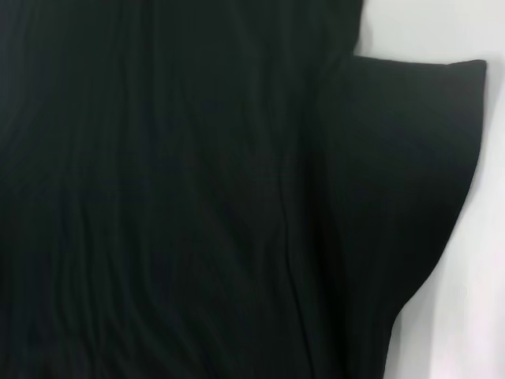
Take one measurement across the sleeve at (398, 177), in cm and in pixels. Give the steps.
Actual span ≈ 14.1 cm
Opposite edges: (394, 321), (402, 63)
Span in pixels = √((402 - 394)² + (321 - 63)²) = 258 px
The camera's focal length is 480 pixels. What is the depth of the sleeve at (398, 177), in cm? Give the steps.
Distance from the camera = focal length × actual span / span in pixels = 480 × 14.1 / 258 = 26.2 cm
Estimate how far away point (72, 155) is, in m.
0.449
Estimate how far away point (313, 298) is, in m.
0.267
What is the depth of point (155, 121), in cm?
38.9
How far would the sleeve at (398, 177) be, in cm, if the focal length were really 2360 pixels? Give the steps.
Distance from the camera = focal length × actual span / span in pixels = 2360 × 14.1 / 258 = 129.0 cm
